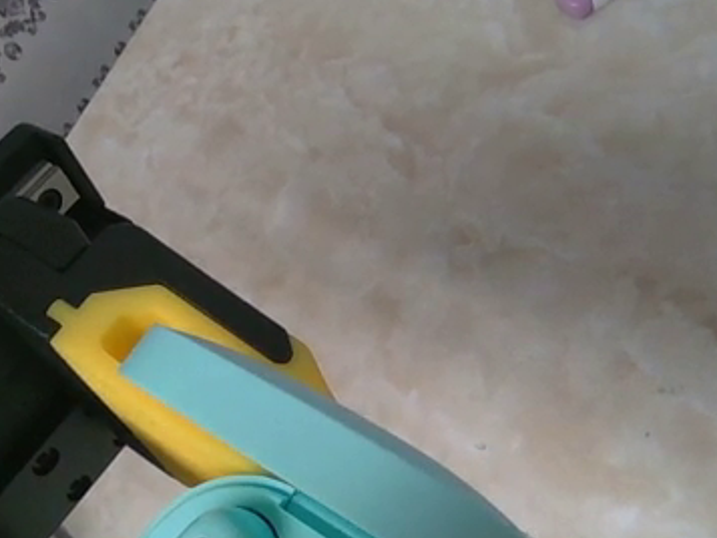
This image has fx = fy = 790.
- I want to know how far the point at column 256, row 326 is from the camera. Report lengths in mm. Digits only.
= 131
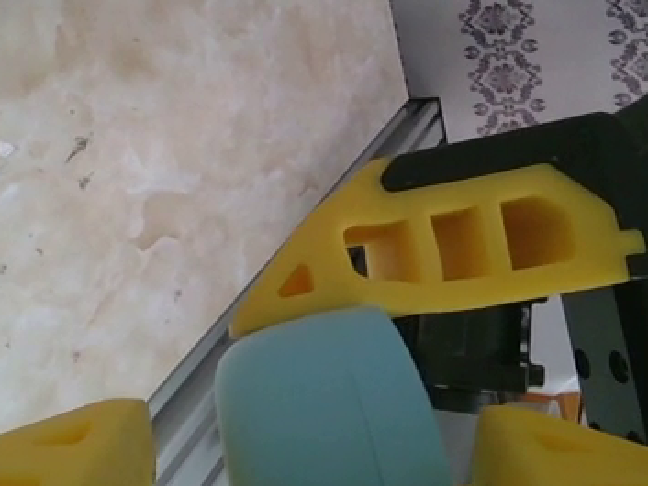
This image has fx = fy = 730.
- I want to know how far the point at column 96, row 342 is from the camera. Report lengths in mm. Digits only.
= 330
